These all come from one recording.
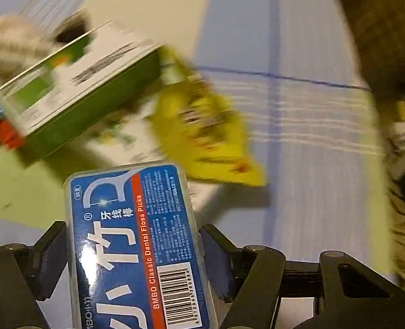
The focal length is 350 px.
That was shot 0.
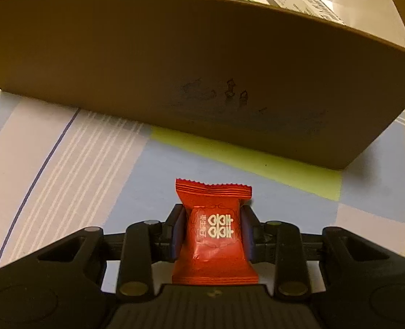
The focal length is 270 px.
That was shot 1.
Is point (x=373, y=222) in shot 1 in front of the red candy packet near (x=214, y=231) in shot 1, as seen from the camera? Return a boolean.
false
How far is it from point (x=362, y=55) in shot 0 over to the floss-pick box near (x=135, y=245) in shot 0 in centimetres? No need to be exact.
72 centimeters
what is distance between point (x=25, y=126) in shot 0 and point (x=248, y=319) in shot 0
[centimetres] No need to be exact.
19 centimeters
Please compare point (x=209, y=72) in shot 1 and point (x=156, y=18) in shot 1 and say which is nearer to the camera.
point (x=156, y=18) in shot 1
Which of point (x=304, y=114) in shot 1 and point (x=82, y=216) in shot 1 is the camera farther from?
point (x=82, y=216) in shot 1
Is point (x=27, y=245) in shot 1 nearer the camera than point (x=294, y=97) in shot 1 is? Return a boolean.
false
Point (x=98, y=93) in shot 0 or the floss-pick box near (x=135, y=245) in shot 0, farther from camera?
point (x=98, y=93) in shot 0
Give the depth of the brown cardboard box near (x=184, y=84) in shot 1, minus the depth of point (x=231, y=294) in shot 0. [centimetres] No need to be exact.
5 centimeters
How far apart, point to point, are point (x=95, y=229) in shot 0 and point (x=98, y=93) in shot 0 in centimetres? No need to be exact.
12 centimeters
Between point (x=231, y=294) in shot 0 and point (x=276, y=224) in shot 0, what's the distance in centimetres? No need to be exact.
14 centimeters
